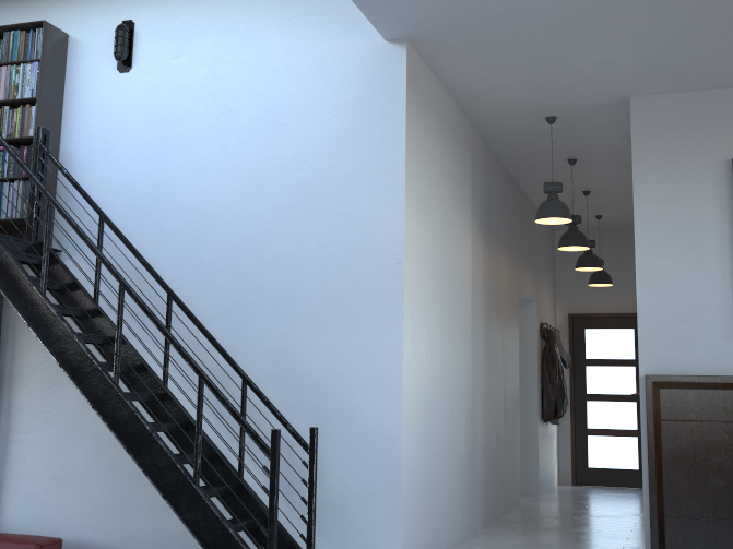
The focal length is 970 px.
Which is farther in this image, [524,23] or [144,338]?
[144,338]

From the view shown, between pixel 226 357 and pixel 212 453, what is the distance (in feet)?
1.91

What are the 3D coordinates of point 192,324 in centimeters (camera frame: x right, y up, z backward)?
(-115, -33, -642)

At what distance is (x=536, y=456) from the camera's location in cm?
1104

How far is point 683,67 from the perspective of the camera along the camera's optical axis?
6662 mm

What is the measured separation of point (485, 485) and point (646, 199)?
8.98ft

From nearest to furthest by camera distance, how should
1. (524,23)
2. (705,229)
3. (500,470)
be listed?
(524,23), (705,229), (500,470)

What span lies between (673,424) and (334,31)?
360 centimetres

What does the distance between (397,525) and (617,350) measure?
749 centimetres

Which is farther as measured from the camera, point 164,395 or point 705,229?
point 705,229

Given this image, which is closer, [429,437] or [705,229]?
[429,437]

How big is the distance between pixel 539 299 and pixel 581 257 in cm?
116

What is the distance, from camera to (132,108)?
6.79m

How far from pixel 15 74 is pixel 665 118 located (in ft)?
15.6

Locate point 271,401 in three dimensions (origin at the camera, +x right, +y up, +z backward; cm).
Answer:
(-60, -80, -617)

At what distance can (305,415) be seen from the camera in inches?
240

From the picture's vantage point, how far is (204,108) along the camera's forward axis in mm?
6606

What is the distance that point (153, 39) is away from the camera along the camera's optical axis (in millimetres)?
6816

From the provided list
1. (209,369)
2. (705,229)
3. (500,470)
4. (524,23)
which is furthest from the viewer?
(500,470)

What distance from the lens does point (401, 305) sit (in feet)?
19.6

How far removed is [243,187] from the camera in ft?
21.1

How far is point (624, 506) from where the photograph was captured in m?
10.0

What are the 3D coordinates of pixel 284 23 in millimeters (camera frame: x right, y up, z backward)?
(-558, 1711, -6502)
